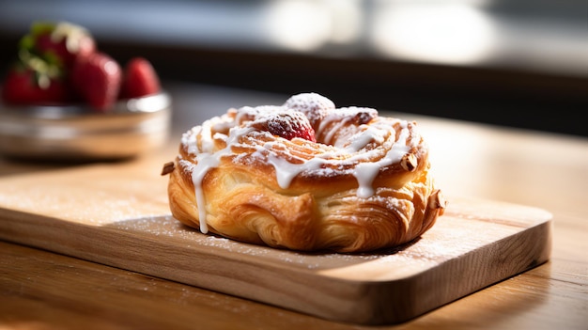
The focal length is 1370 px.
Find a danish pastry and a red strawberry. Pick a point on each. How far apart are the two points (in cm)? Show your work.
Danish pastry: pixel (305, 178), depth ≈ 53.2 cm
Red strawberry: pixel (59, 42), depth ≈ 77.2 cm
Gap across the image ≈ 15.5 cm
Depth gap = 77.2 − 53.2 = 24.0 cm
Straight-line distance = √(gap across the image² + depth gap²) = √(15.5² + 24.0²) = 28.6 cm
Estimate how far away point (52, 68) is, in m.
0.772
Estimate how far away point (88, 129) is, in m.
0.758
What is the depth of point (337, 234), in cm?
53.2
